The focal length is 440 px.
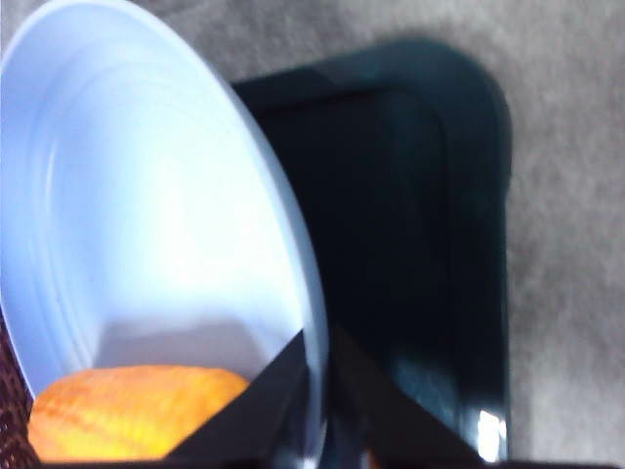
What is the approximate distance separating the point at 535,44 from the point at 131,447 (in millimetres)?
148

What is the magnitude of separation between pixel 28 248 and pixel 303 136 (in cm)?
15.9

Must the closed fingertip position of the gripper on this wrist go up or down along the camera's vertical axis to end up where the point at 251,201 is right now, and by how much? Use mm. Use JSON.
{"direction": "up", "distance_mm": 39}

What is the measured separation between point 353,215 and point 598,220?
62 mm

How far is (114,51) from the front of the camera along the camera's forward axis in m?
0.141

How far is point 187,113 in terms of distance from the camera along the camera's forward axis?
0.137 metres

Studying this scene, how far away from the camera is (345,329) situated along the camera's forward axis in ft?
0.462

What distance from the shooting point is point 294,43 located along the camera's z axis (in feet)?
0.454

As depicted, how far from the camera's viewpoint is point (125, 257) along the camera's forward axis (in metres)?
0.182

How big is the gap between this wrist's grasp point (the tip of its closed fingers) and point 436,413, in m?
0.039

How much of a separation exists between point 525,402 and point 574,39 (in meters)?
0.089

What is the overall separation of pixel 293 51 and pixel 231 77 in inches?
1.09

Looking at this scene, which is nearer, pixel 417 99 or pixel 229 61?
pixel 417 99

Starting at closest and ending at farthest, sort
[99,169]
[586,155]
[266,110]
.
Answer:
[586,155] → [266,110] → [99,169]

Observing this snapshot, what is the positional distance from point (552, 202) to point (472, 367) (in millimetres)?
47

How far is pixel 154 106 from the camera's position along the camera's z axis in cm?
14.6

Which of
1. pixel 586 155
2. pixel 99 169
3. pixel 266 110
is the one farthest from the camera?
pixel 99 169

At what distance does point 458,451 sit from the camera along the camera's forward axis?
6.6cm

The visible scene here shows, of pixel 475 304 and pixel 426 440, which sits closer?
pixel 426 440

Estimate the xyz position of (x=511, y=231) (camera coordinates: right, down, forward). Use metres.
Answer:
(0.048, -0.001, 0.112)

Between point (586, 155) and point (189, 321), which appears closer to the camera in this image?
point (586, 155)

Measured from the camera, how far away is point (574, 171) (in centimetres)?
10.2

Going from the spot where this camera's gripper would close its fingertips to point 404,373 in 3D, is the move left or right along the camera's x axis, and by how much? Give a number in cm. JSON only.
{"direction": "right", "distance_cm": 2.4}

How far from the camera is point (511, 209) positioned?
111 mm

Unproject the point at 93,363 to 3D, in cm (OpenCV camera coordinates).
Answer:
(-10.4, 6.0, 20.3)

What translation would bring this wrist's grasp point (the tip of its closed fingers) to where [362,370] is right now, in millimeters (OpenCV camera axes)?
(8, -1, -31)

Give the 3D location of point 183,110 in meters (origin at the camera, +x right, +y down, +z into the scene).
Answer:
(-0.043, -0.038, 0.138)
